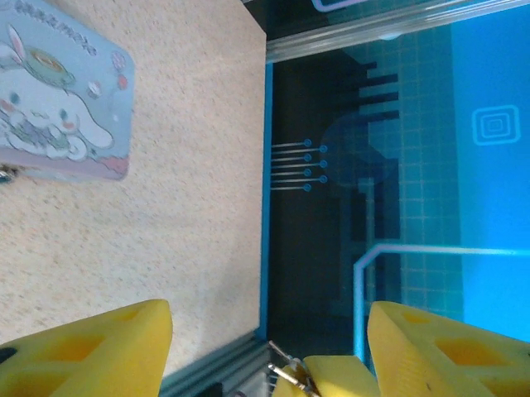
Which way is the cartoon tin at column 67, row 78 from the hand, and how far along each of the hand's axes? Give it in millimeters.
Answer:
left 165; up 41; forward 204
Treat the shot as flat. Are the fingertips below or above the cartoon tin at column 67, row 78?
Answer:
below
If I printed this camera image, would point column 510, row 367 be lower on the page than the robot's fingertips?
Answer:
yes
